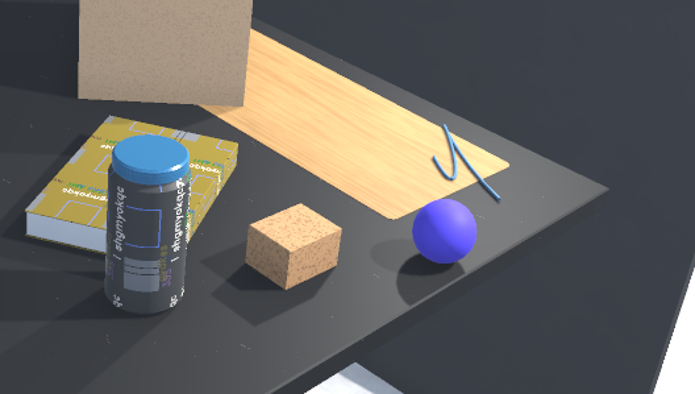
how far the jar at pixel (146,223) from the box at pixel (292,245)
16 centimetres

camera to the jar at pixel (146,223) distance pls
105 centimetres

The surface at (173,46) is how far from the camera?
143 centimetres

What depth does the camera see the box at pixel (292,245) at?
115 centimetres

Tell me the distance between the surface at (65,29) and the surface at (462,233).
70 centimetres

